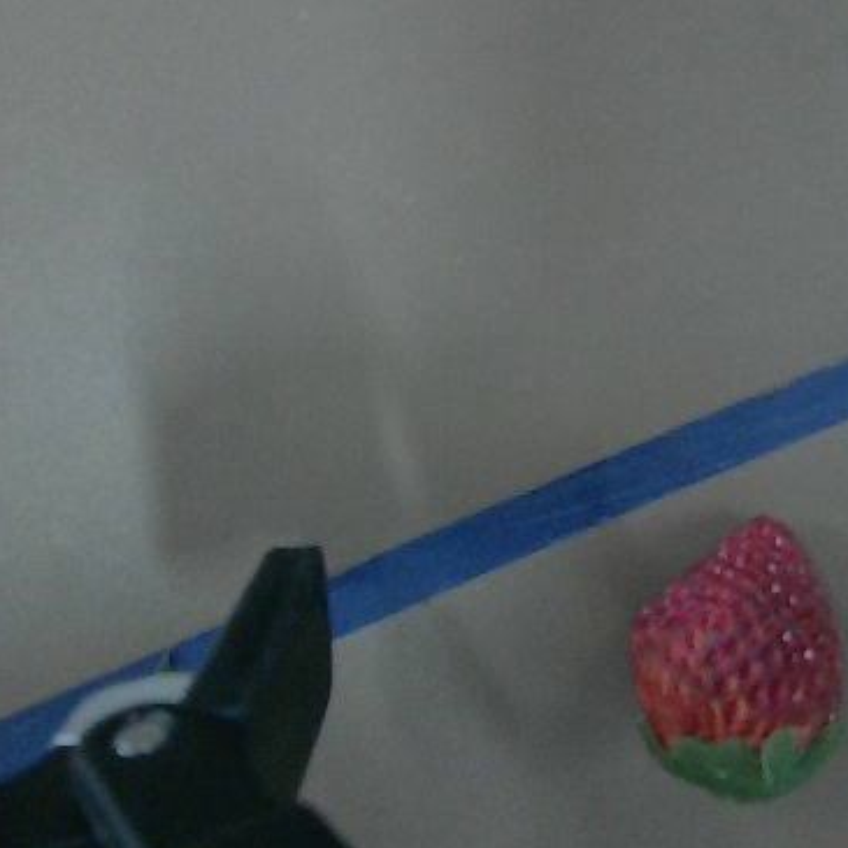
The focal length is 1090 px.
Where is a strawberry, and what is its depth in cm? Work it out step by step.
Position in the image: (732, 651)
Edges: (701, 564), (778, 793)
Size in the image = sqrt((778 - 701)**2 + (793 - 564)**2) = 242 px
Real size ~ 3.3 cm
Distance = focal length * real size / size in the image = 1090 * 3.3 / 242 = 14.9 cm
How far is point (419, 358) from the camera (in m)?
0.160
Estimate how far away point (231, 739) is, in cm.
10.8
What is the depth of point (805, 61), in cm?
16.4
